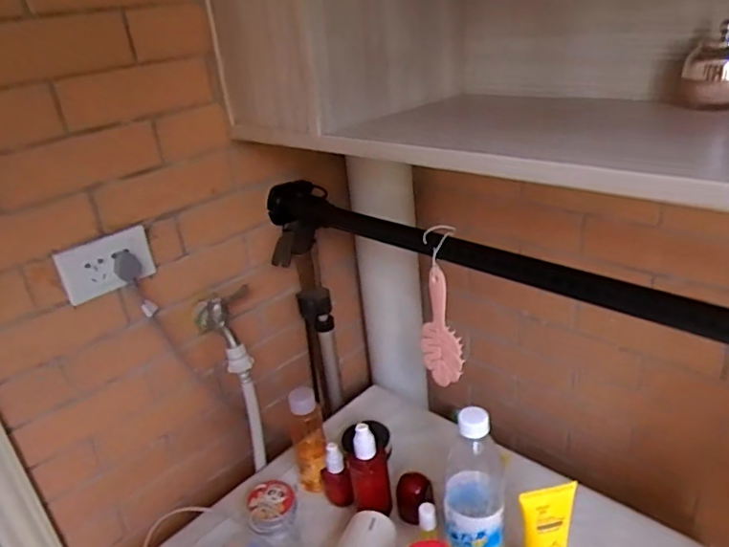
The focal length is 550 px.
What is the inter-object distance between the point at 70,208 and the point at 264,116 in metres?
0.282

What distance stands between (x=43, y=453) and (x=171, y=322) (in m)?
0.242

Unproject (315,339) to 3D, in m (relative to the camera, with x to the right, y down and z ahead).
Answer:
(-0.089, 0.120, 1.001)

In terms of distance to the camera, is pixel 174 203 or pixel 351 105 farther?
pixel 174 203

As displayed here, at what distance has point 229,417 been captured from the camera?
3.178ft

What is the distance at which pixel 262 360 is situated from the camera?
101.5 centimetres

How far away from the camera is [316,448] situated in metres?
0.812

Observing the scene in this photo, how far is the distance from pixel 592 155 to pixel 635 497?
61.3 cm

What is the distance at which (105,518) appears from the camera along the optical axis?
0.842m

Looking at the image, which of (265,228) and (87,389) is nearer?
(87,389)

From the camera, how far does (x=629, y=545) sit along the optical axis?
67.7cm

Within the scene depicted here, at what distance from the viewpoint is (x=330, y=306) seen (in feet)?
3.244

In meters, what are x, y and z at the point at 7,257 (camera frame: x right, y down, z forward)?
(-0.425, -0.019, 0.660)

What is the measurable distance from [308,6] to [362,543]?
62.0 cm

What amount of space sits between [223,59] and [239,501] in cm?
64.2

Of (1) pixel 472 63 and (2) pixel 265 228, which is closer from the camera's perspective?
(1) pixel 472 63

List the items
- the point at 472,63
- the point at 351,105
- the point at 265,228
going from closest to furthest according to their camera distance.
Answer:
the point at 351,105 < the point at 472,63 < the point at 265,228

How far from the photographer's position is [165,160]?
81.4cm

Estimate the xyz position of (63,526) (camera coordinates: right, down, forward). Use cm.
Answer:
(-43.5, 36.6, 80.2)

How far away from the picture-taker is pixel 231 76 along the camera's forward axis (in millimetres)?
804

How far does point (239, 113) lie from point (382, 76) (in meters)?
0.231

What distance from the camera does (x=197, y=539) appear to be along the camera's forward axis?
760 millimetres

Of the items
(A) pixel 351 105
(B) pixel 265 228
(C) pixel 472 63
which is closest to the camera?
(A) pixel 351 105
